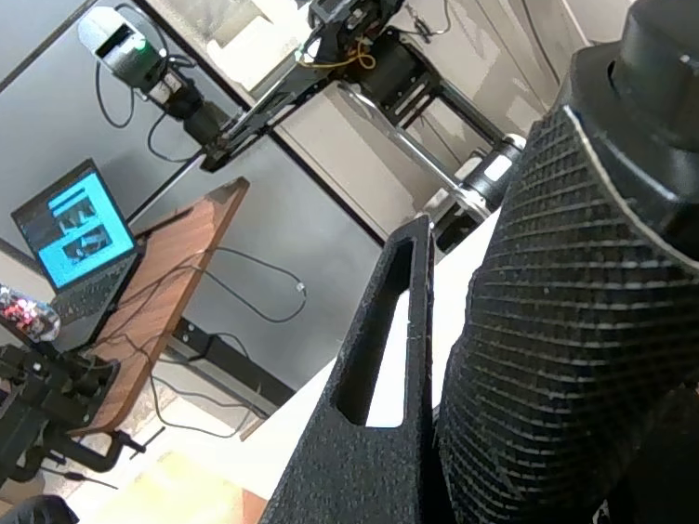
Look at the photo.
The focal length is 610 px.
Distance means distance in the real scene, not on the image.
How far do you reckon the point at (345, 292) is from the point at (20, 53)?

0.99 m

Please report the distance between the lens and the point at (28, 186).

1.44 m

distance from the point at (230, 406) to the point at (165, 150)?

0.62 m

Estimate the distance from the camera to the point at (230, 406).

1.52 m

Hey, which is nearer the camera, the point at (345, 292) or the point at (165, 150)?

the point at (165, 150)

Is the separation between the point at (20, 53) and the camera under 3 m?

yes

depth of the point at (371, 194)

1.82 m

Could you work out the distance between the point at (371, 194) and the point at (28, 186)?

0.85 m

